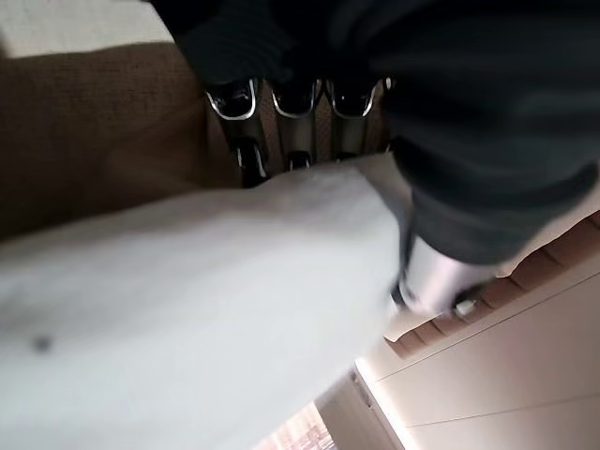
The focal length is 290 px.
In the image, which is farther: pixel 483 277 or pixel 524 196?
pixel 483 277

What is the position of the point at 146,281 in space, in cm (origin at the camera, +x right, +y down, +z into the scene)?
(-4.4, 1.1, 8.2)

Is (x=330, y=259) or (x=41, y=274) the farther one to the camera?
(x=330, y=259)

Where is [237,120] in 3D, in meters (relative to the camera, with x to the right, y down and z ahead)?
(-0.028, -0.049, 0.118)

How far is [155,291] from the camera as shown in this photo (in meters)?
0.081

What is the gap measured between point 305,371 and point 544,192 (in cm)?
9.5

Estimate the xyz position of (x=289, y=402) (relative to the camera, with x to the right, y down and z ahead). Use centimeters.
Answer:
(-0.7, 6.4, 11.7)

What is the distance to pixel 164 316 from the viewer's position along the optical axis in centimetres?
8.0

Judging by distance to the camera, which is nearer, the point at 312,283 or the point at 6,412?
the point at 6,412

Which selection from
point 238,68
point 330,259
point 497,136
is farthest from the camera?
point 330,259

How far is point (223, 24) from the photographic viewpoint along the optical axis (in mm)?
72

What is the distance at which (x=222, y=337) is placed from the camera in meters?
0.093

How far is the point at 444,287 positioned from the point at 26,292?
0.125 m

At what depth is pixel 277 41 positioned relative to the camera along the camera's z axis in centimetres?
7.1

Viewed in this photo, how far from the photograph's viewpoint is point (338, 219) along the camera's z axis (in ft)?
0.361

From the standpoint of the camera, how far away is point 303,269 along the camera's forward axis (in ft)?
0.362

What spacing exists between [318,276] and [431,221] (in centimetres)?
5.0

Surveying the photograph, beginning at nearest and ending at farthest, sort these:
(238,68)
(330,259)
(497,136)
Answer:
(497,136) < (238,68) < (330,259)

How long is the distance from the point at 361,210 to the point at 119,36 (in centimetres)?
15.4

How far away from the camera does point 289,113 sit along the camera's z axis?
0.123m

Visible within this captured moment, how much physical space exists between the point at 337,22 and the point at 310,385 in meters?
0.122

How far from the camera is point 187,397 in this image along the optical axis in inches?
3.50

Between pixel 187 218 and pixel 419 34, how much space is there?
0.079 metres
